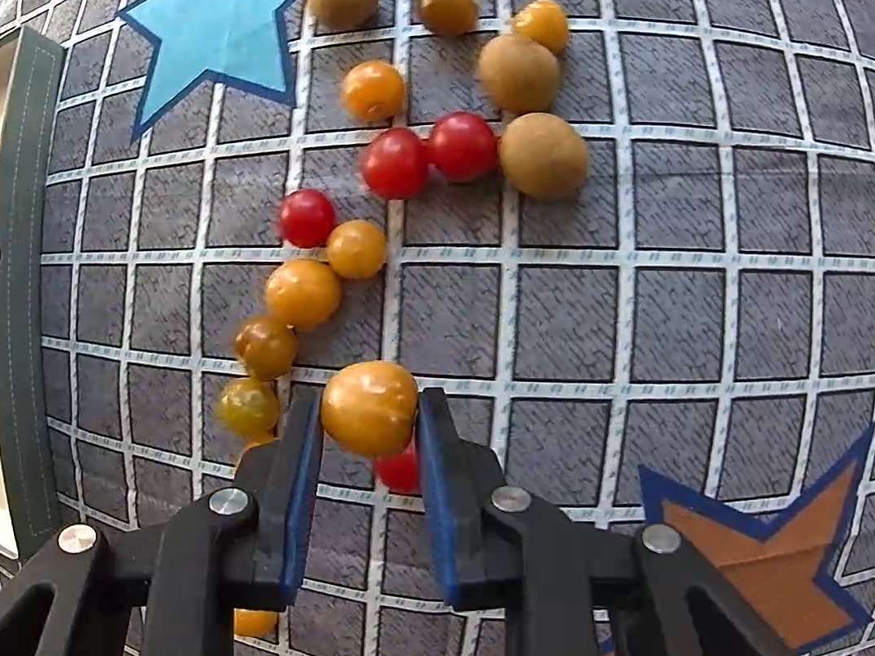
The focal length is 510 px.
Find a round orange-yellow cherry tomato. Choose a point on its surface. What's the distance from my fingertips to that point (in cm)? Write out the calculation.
Where the fingertips would meet: at (370, 419), depth ≈ 12.9 cm
Round orange-yellow cherry tomato: at (369, 406), depth ≈ 11.1 cm
Ahead = object depth - fingertip depth = 11.1 - 12.9 = -1.8 cm
Right of the fingertips ≈ 0.0 cm
Down from the fingertips ≈ -0.8 cm
Total distance = sqrt(ahead^2 + right^2 + down^2) = sqrt((-1.8)^2 + 0.0^2 + (-0.8)^2) = 2.0 cm
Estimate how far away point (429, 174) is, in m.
0.170
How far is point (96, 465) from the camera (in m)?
0.210
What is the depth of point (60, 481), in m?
0.221
